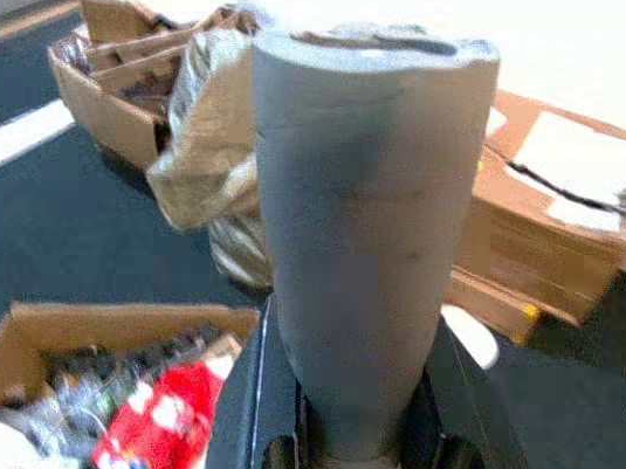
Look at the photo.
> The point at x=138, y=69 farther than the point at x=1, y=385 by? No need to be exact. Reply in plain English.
268 mm farther.
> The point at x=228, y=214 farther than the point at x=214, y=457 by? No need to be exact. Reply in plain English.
734 mm farther.
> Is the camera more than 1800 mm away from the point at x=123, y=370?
No
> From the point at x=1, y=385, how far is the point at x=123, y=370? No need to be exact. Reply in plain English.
~200 mm
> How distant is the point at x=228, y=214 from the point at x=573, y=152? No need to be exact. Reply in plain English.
Close to 643 mm.
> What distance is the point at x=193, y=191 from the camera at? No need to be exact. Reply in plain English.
The camera is 817 mm from the point at x=193, y=191.
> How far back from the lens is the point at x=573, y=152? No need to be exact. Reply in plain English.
Its depth is about 890 mm.
